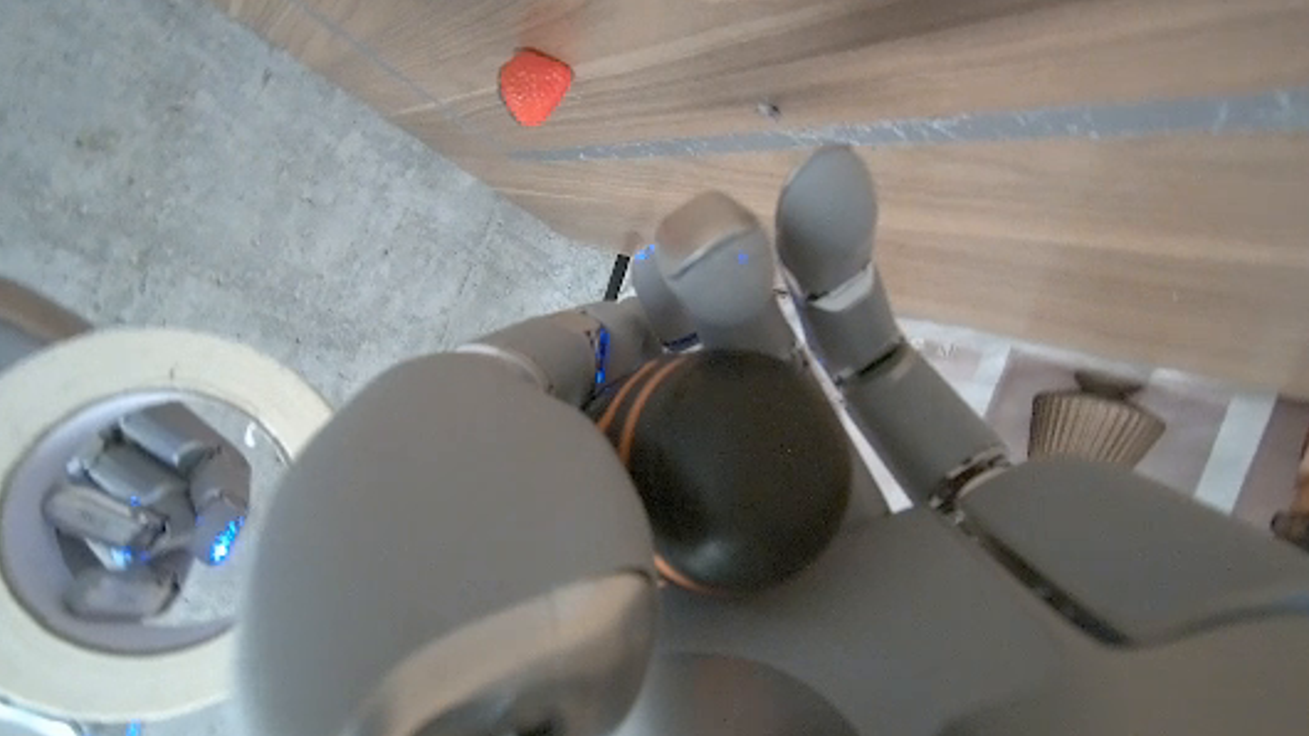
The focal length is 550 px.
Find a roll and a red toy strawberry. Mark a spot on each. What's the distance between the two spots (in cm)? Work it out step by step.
Roll: at (102, 514), depth ≈ 19.2 cm
Red toy strawberry: at (532, 85), depth ≈ 36.4 cm
Difference across the image ≈ 25.8 cm
Depth difference = 36.4 − 19.2 = 17.2 cm
Total distance = √(difference across the image² + depth difference²) = √(25.8² + 17.2²) = 31.0 cm
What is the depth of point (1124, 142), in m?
0.215
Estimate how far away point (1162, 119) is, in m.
0.198
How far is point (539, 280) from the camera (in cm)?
95.5
